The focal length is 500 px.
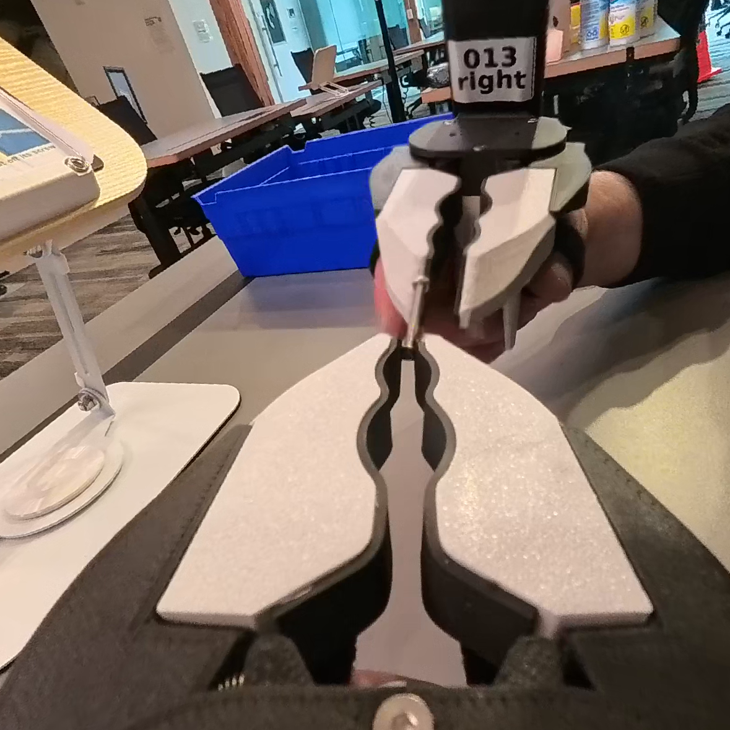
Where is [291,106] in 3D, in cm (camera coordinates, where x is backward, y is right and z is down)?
(-300.6, -39.9, -149.1)

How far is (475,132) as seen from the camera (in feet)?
0.776

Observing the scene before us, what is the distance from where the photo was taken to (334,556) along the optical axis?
7.0 cm

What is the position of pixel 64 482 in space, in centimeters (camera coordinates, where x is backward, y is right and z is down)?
(-34.3, -19.4, 7.8)

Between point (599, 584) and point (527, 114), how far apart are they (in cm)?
24.3

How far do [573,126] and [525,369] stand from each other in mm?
2020

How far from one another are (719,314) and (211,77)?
4.037 metres

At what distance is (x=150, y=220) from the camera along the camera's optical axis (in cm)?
249.6

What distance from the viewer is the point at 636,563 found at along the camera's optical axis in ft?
0.213

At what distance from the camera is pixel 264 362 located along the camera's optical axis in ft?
1.407

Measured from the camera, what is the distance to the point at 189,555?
72mm

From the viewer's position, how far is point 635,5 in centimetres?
137.6

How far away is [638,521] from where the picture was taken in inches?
2.80

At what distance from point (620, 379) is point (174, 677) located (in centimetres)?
29.3

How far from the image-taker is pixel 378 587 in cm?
7.3

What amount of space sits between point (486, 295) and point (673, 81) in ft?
7.274

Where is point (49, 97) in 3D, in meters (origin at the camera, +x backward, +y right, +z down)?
(-0.356, -0.204, -0.174)
